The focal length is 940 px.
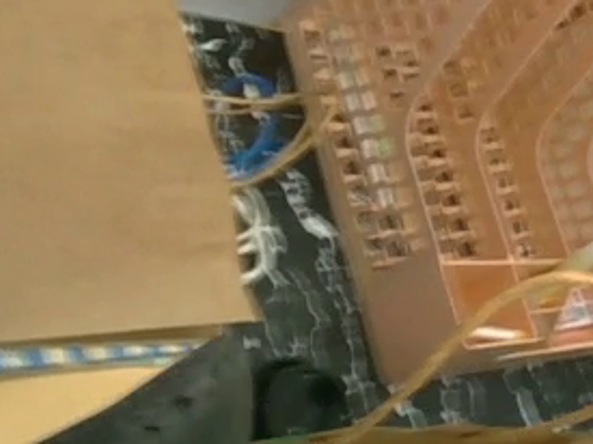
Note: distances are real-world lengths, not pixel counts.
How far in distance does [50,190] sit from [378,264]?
0.825 feet

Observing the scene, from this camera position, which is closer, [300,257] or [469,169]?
[300,257]

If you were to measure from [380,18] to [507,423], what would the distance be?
34.1 cm

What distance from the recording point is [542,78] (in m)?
0.872

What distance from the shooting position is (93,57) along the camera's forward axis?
60.3 cm

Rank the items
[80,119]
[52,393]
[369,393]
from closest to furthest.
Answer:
[52,393] < [80,119] < [369,393]

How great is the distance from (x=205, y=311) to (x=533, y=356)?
0.334 m

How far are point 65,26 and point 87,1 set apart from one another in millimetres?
30

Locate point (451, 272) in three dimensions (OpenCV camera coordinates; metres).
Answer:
(0.112, 0.036, 0.657)

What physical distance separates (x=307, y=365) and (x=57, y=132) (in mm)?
208

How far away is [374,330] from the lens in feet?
2.273

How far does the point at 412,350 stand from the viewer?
66.0 centimetres

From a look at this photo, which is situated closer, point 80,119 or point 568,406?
point 80,119

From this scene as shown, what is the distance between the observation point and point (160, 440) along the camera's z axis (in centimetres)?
10.6

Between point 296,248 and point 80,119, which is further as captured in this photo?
point 296,248

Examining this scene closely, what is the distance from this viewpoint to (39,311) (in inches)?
19.64

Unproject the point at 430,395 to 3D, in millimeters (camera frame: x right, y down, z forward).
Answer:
(104, 133, 707)

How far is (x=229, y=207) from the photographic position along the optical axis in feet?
1.920

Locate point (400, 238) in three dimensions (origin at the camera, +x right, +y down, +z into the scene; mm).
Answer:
(79, 12, 690)

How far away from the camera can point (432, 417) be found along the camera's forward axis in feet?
2.290

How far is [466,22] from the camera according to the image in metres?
0.647

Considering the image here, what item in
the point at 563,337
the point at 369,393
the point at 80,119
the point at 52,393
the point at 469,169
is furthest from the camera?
the point at 469,169

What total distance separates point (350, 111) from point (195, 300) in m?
0.259
